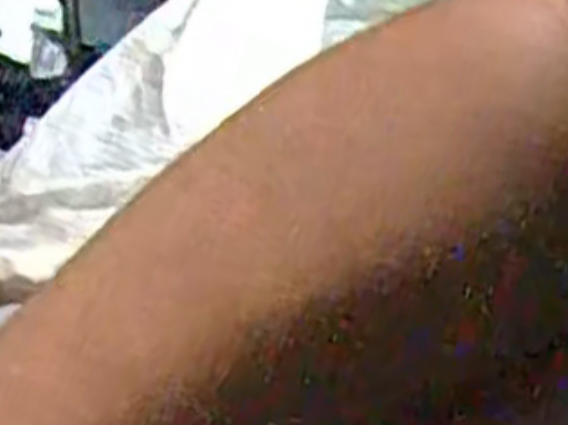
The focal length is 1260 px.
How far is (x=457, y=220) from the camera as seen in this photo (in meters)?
0.33

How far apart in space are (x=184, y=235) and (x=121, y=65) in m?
0.46

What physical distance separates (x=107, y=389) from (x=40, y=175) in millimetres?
484

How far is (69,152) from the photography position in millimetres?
742

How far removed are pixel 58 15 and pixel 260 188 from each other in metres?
0.90

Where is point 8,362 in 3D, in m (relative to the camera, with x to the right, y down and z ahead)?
(-0.063, 0.034, 0.289)

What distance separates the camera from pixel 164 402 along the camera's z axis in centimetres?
28.7

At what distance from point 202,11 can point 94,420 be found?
46.9 centimetres

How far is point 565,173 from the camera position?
307 mm

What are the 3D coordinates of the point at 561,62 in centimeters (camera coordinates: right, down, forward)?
(6.4, -3.5, 28.9)

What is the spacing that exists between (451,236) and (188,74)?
0.43m

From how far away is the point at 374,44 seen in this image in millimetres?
303

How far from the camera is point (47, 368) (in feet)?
0.94

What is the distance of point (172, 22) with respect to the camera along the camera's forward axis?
2.383 ft

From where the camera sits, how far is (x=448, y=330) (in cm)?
35.4

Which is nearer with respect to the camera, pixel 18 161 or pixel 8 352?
pixel 8 352

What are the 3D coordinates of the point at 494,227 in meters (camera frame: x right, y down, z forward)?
(0.055, 0.004, 0.326)

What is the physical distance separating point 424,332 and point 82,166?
421mm

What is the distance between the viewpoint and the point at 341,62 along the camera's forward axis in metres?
0.30
